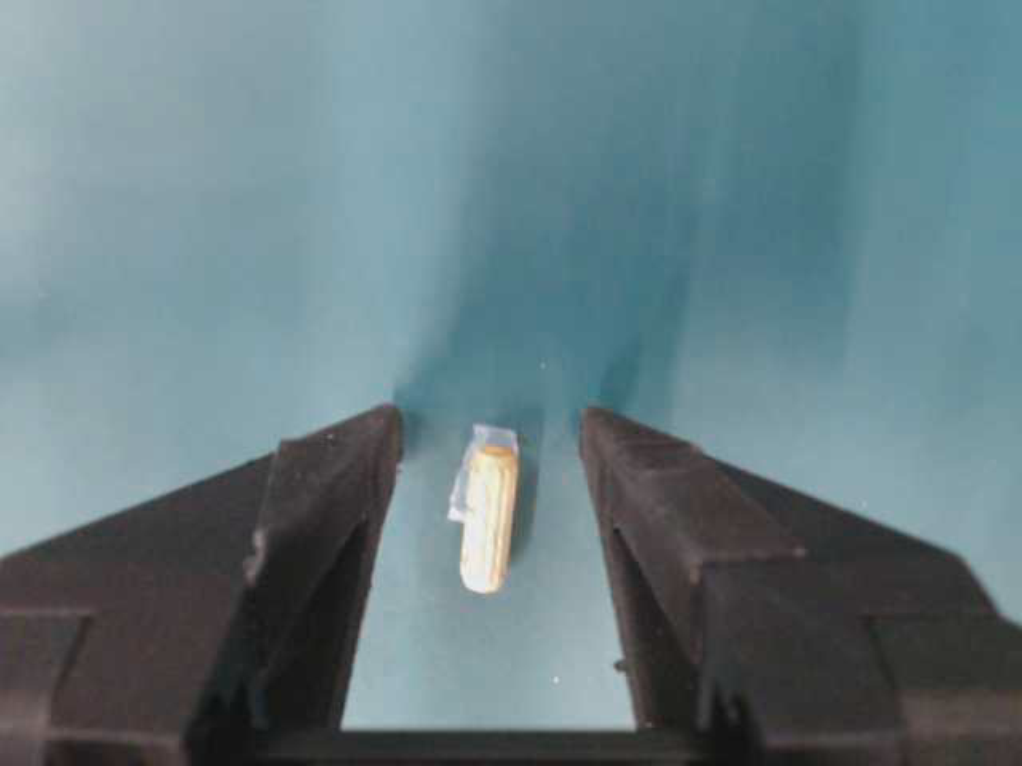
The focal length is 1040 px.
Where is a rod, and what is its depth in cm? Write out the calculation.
Pixel: (489, 519)
Endpoints: (472, 591), (495, 425)
Size in pixels = sqrt((495 - 472)^2 + (591 - 425)^2) = 168 px
Real size: about 3.0 cm
Distance from the camera = focal length * real size / size in pixels = 1040 * 3.0 / 168 = 18.6 cm
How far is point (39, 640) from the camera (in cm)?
8.0
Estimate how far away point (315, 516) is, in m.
0.110
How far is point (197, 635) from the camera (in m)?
0.081
